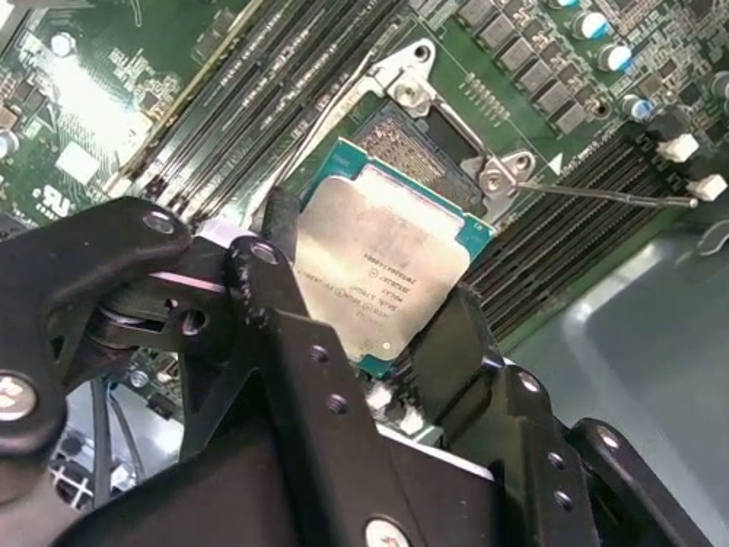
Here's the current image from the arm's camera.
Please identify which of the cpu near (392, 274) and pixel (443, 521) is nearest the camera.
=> Pixel (443, 521).
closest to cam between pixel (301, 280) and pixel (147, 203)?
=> Pixel (147, 203).
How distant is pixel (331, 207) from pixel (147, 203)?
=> Approx. 0.045 metres.
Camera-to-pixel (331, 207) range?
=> Approx. 0.137 metres.
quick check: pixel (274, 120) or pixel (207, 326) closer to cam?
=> Pixel (207, 326).
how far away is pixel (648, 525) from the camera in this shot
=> Approx. 0.098 metres.
